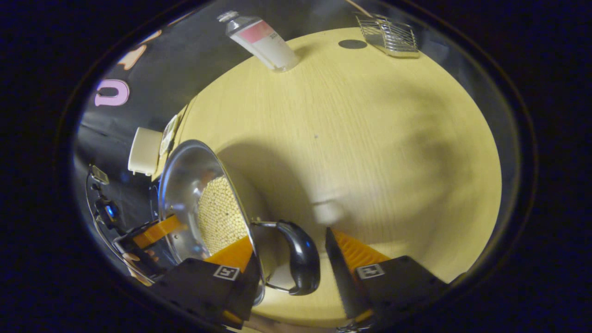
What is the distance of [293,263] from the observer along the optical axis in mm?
87

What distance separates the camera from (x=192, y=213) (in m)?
0.244

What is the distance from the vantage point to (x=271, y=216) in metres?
0.175

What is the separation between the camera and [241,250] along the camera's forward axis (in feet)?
0.306

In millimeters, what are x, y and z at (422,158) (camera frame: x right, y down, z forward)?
(130, -13, 113)

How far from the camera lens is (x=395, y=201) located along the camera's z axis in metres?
0.120

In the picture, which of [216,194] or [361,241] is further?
[216,194]

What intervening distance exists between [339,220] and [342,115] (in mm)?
133

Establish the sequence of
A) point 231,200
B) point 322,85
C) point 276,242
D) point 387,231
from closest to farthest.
1. point 387,231
2. point 276,242
3. point 322,85
4. point 231,200

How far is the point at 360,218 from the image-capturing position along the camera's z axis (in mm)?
132

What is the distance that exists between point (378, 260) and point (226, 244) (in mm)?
227

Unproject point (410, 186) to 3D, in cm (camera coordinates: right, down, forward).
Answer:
(11.3, 1.8, 11.6)

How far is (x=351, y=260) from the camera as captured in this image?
0.076 meters

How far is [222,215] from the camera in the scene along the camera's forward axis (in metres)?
0.210

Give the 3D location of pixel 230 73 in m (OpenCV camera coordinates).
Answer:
(-0.189, -0.313, 0.307)

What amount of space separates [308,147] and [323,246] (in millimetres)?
130

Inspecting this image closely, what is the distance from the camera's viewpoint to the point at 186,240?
21.9 cm

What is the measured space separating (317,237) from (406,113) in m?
0.190

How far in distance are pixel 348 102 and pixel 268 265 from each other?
0.715ft

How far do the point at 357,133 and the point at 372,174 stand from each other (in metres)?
0.052

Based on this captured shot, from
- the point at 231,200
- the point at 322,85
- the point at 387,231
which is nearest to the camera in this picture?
the point at 387,231

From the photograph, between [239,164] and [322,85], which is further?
[239,164]

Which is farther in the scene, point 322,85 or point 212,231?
point 212,231
